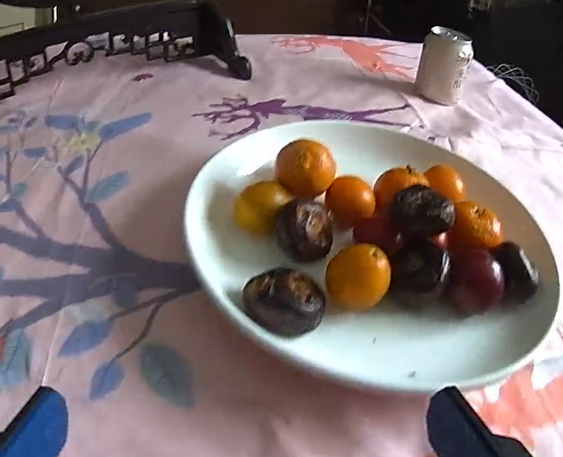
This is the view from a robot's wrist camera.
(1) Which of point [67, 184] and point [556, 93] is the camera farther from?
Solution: Point [556, 93].
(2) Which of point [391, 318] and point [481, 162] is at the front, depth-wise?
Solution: Point [391, 318].
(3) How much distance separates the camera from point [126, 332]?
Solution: 236 millimetres.
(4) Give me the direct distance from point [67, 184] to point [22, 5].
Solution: 243 millimetres.
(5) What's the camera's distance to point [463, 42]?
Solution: 484 millimetres.
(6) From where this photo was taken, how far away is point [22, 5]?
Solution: 387 millimetres.
